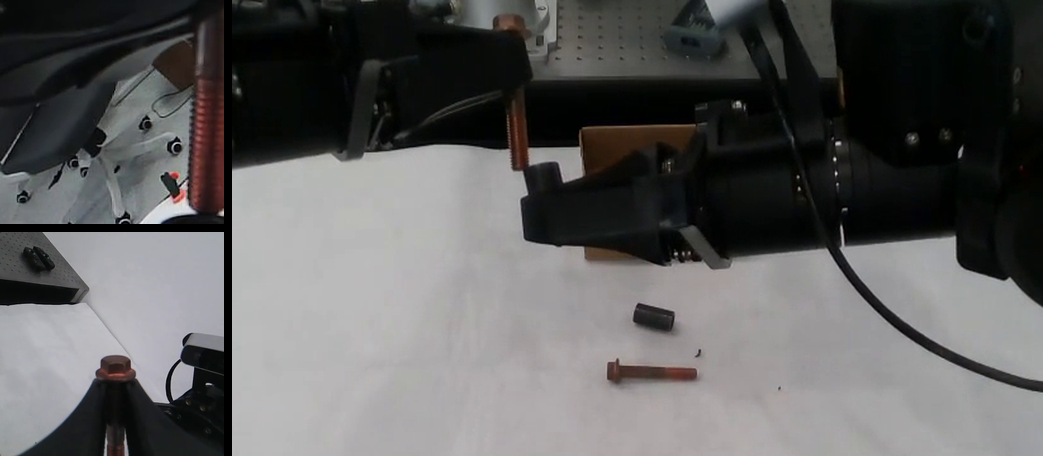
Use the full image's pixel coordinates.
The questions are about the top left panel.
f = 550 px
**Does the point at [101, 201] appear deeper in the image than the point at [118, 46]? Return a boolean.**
True

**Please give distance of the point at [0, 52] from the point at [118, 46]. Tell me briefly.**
Estimated: 22 millimetres.

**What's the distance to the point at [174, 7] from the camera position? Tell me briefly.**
Approximately 101 millimetres.

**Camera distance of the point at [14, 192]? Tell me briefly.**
Estimated at 2717 millimetres.

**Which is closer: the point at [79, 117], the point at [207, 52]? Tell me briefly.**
It looks like the point at [207, 52] is nearer.

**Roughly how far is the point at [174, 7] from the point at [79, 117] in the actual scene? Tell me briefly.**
They're about 1766 millimetres apart.

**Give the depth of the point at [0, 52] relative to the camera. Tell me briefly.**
Around 112 millimetres.

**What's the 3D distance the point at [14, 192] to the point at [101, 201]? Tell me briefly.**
I'd say 779 millimetres.

